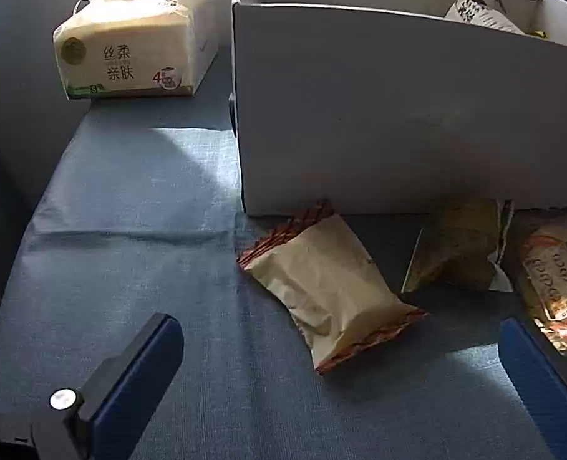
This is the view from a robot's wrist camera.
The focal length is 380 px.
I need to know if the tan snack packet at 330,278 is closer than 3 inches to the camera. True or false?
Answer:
false
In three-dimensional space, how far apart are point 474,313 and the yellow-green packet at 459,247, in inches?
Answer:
about 1.5 inches
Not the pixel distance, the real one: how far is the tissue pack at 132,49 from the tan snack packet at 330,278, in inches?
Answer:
about 9.6 inches
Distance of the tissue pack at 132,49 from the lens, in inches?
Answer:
about 10.7 inches
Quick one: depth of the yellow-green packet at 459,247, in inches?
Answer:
about 6.5 inches
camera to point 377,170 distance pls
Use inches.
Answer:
about 7.5 inches
